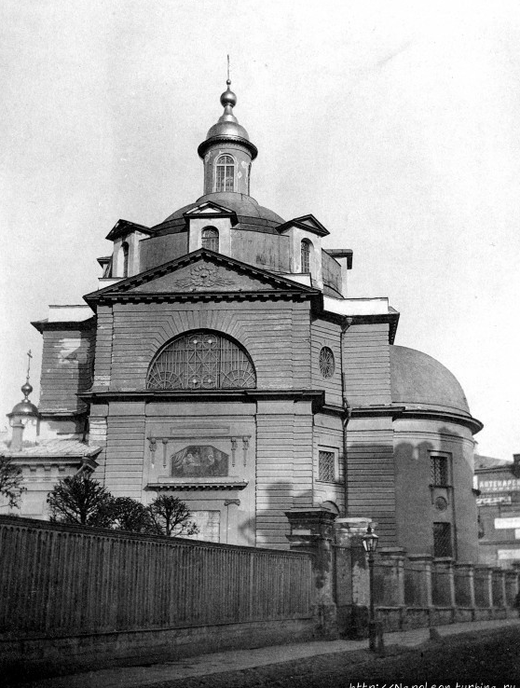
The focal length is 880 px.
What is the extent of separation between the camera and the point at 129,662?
15.7 metres

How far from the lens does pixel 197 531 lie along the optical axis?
102ft

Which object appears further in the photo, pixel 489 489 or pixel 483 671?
pixel 489 489

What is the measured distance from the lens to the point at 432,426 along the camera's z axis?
1547 inches

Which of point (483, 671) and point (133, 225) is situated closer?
point (483, 671)

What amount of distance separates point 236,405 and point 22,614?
20.1 meters

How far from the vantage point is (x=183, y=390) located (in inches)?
1319

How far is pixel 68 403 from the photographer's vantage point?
124 ft

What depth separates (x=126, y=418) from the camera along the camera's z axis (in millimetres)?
33283

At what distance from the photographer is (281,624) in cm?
2114

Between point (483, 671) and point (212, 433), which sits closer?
point (483, 671)

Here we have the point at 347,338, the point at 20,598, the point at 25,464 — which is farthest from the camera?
the point at 347,338

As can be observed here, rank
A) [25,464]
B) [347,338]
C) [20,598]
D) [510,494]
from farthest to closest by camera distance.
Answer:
[510,494] → [347,338] → [25,464] → [20,598]

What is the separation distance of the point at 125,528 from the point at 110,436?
7.56 meters

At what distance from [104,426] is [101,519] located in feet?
28.6

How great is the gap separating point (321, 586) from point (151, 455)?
465 inches

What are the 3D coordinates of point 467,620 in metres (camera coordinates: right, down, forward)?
(7.55, 10.06, 31.97)

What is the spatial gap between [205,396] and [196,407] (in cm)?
61

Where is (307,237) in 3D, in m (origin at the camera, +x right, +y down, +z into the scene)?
(2.18, -4.85, 39.91)

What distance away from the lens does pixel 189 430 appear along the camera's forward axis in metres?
33.2

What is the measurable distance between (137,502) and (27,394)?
16398 millimetres

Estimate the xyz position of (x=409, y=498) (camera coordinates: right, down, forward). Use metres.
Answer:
(6.41, 6.61, 37.66)

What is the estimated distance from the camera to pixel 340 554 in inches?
928
